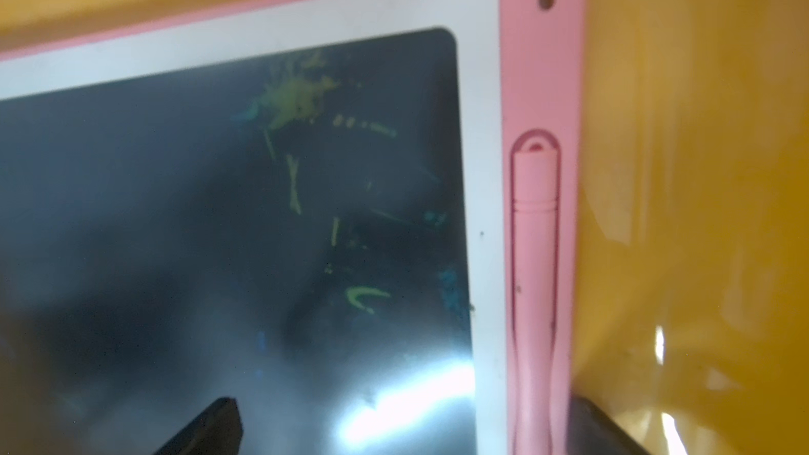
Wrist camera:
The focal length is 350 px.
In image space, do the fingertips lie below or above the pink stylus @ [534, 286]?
below
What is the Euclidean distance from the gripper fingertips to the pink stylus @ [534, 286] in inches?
2.0
